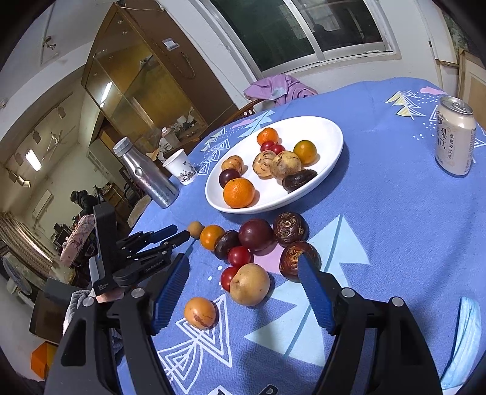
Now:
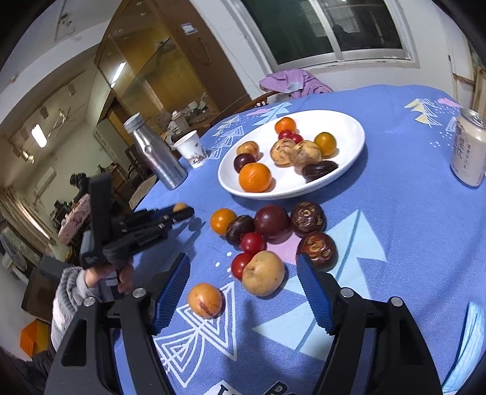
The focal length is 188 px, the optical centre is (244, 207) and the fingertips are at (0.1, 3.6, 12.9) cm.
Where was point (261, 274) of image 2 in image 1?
[245, 286]
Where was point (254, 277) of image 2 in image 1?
[239, 289]
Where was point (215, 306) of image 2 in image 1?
[208, 318]
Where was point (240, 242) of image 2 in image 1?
[228, 256]
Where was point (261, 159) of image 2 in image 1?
[245, 173]
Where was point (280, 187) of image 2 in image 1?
[263, 200]
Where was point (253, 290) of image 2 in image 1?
[240, 301]
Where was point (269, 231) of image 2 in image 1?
[253, 244]
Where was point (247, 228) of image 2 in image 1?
[233, 242]
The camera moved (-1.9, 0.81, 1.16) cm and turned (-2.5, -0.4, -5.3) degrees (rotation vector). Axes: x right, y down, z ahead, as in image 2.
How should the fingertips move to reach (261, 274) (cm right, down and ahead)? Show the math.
Same point in image 1: (245, 286)
Lens distortion: small
With the camera's turn undone = (245, 286) rotated by (2.5, 0.4, 5.3) degrees = (239, 276)
Parallax in x = 239 - 261 = -22 px
Pixels from centre = 239 - 244 = -5 px
Depth = (focal length · move right - pixels from centre · move ahead) / parallax = (188 · (-1.9) - (-5) · 1.16) / (-22) = (-357.2 - (-5.8)) / (-22) = -351.4 / (-22) = 16.0 cm
Right of the camera ≈ 1.5 cm
Down from the camera ≈ 6.0 cm
Offset = (right, down, depth) - fingertips = (1.5, 6.0, 16.0) - (0.1, 3.6, 12.9) = (1.4, 2.4, 3.1) cm
Is that point where the fingertips would close? no
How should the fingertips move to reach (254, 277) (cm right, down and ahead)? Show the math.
Same point in image 1: (239, 289)
Lens distortion: small
With the camera's turn undone = (239, 289) rotated by (2.5, 0.4, 5.3) degrees = (233, 279)
Parallax in x = 233 - 254 = -21 px
Pixels from centre = 233 - 244 = -11 px
Depth = (focal length · move right - pixels from centre · move ahead) / parallax = (188 · (-1.9) - (-11) · 1.16) / (-21) = (-357.2 - (-12.76)) / (-21) = -344.44 / (-21) = 16.4 cm
Right of the camera ≈ 1.0 cm
Down from the camera ≈ 6.5 cm
Offset = (right, down, depth) - fingertips = (1.0, 6.5, 16.4) - (0.1, 3.6, 12.9) = (0.9, 2.9, 3.5) cm
Is that point where the fingertips would close? no
